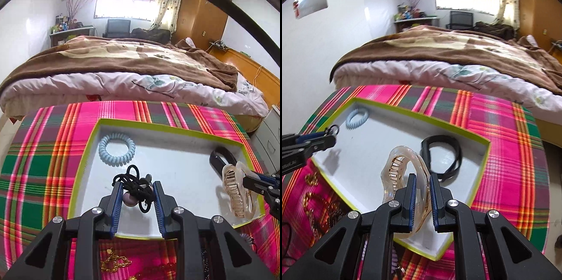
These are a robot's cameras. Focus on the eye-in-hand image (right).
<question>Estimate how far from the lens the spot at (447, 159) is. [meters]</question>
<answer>0.179 meters</answer>
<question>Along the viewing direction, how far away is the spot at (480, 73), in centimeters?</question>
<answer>43.8 centimeters</answer>
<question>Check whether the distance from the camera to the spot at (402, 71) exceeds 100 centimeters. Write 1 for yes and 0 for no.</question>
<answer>0</answer>
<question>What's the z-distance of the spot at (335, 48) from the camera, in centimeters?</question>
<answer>99.6 centimeters</answer>
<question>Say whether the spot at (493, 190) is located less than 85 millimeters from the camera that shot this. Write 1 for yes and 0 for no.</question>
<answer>0</answer>
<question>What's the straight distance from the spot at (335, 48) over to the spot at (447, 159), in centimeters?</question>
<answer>169.3 centimeters</answer>
